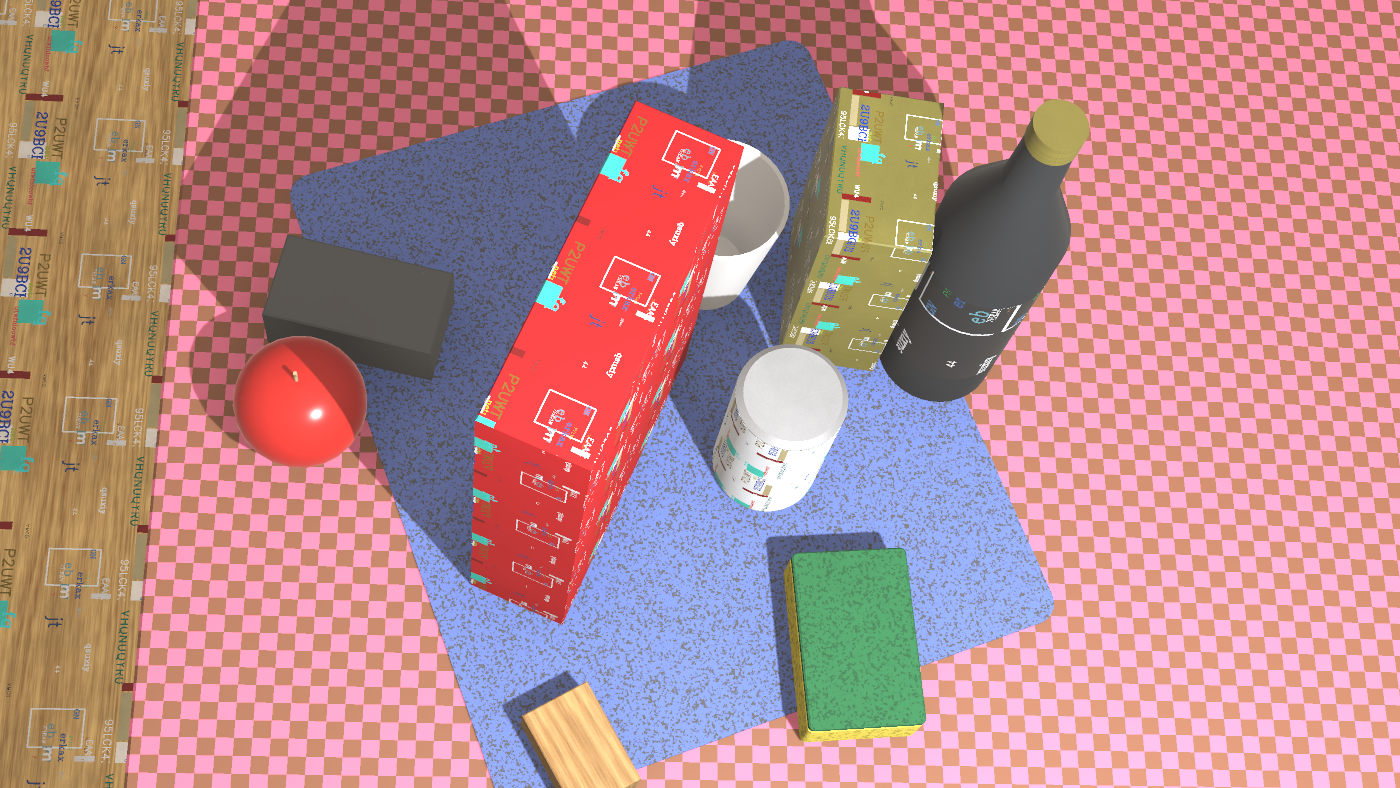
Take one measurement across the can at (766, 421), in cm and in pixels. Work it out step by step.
True size ~ 6.4 cm
Endpoints: (729, 403), (827, 452)
Size in pixels = sqrt((827 - 729)**2 + (452 - 403)**2) = 110 px
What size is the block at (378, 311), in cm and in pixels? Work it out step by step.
True size ~ 10.9 cm
Endpoints: (271, 286), (446, 327)
Size in pixels = sqrt((446 - 271)**2 + (327 - 286)**2) = 180 px
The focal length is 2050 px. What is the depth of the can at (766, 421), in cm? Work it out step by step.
Distance = focal length * true size / size in pixels = 2050 * 6.4 / 110 = 119.3 cm
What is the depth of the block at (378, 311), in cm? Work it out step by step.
Distance = focal length * true size / size in pixels = 2050 * 10.9 / 180 = 124.1 cm
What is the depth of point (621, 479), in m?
1.209
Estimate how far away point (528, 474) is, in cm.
102.0
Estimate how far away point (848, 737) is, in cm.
122.9
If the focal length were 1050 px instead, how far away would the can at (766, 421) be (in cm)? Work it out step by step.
Distance = focal length * true size / size in pixels = 1050 * 6.4 / 110 = 61.1 cm
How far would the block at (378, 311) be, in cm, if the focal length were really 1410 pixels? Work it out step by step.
Distance = focal length * true size / size in pixels = 1410 * 10.9 / 180 = 85.4 cm
